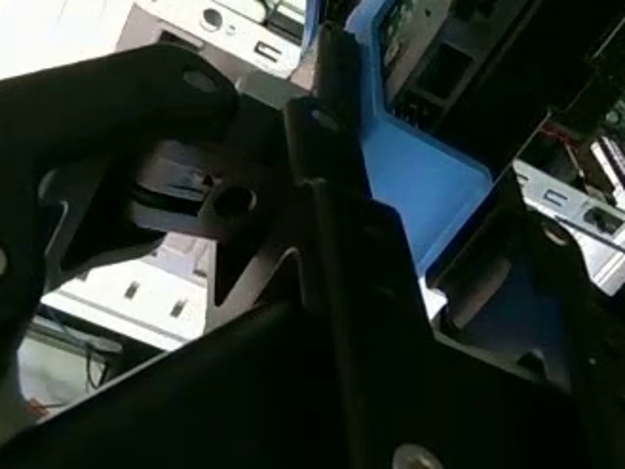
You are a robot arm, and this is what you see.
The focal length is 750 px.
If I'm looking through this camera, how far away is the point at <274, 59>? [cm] 31.3
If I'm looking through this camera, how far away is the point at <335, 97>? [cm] 13.1
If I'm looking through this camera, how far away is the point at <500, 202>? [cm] 13.3
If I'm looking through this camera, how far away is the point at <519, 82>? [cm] 12.9
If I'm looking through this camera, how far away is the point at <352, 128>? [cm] 12.1
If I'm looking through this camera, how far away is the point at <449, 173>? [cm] 13.2
